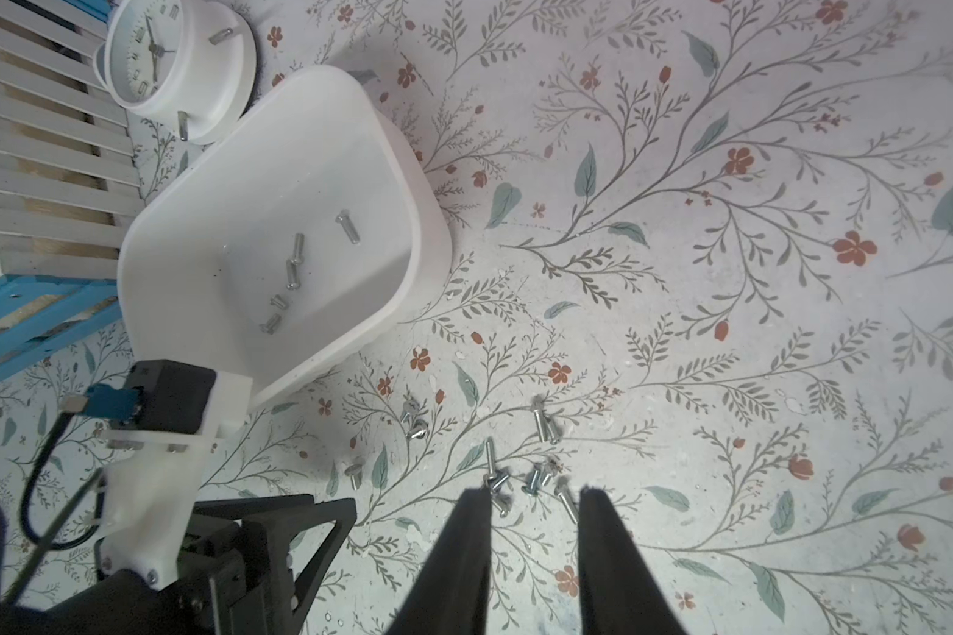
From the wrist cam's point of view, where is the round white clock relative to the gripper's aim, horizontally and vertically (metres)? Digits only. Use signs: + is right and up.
(-0.270, 0.093)
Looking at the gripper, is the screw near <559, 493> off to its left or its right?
right
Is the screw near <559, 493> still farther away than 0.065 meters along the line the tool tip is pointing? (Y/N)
Y
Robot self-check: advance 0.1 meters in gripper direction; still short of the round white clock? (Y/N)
Y
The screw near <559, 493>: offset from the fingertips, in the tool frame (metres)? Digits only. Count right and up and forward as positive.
(0.016, -0.141, 0.115)
